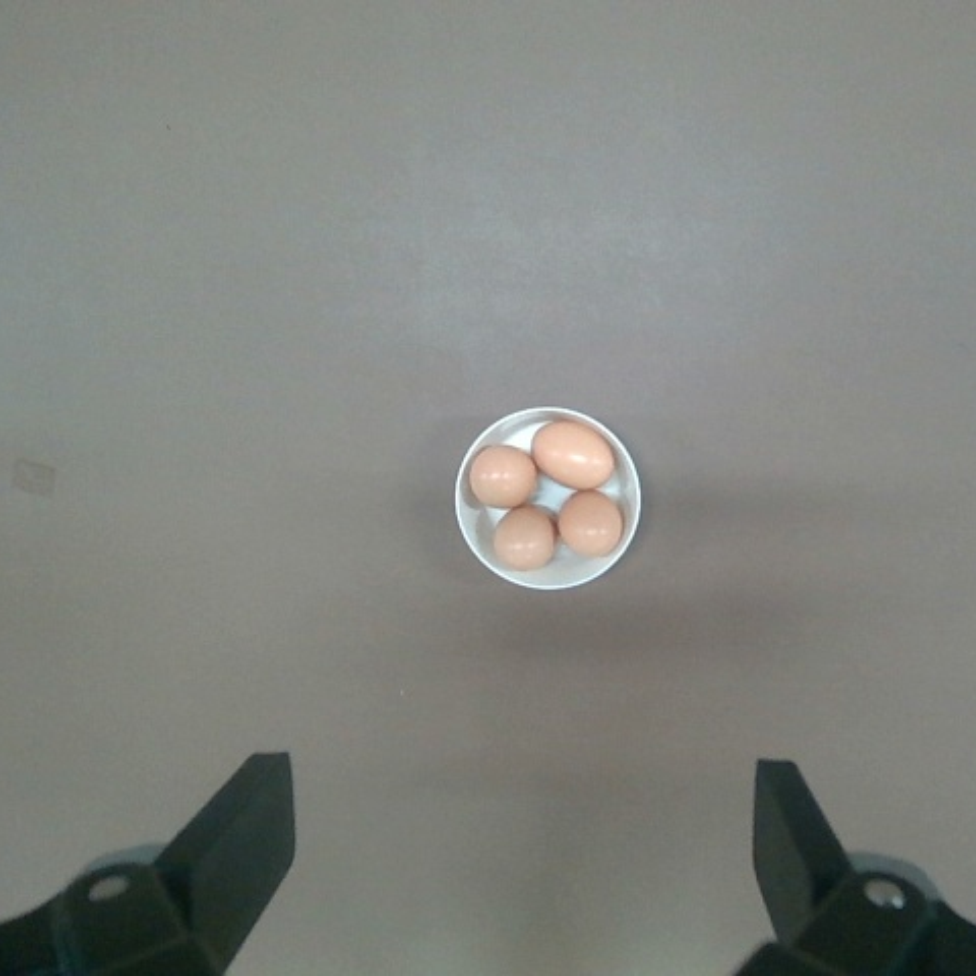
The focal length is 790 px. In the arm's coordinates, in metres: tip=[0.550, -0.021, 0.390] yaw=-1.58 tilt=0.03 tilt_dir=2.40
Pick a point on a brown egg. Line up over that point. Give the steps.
Brown egg: pixel (588, 517)
Going straight down, the gripper lands at: (572, 507)
Offset right in the image ≈ 0.011 m
Offset up in the image ≈ -0.006 m
Image right, in the arm's axes = (cos(yaw), sin(yaw)) = (cos(-1.58), sin(-1.58)) = (-0.009, -1.000)
Image up, in the arm's axes = (-sin(yaw), cos(yaw)) = (1.000, -0.009)
Move = offset right · image right + offset up · image up = 0.011 · (-0.009, -1.000) + (-0.006) · (1.000, -0.009) = (-0.006, -0.011) m
Goal = tip + move = (0.550, -0.021) + (-0.006, -0.011) = (0.544, -0.032) m
Distance to move = √((-0.006)² + (-0.011)²) = 0.013 m
Lined up to begin with (within 0.02 m)? 0.013 < 0.02, so yes
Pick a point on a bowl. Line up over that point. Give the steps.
Bowl: pixel (566, 570)
Going straight down, the gripper lands at: (572, 507)
Offset right in the image ≈ -0.005 m
Offset up in the image ≈ -0.042 m
Image right, in the arm's axes = (cos(yaw), sin(yaw)) = (cos(-1.58), sin(-1.58)) = (-0.009, -1.000)
Image up, in the arm's axes = (-sin(yaw), cos(yaw)) = (1.000, -0.009)
Move = offset right · image right + offset up · image up = -0.005 · (-0.009, -1.000) + (-0.042) · (1.000, -0.009) = (-0.042, 0.005) m
Goal = tip + move = (0.550, -0.021) + (-0.042, 0.005) = (0.508, -0.016) m
Distance to move = √((-0.042)² + 0.005²) = 0.042 m
Lined up to begin with (within 0.02 m)? 0.042 ≥ 0.02, so no
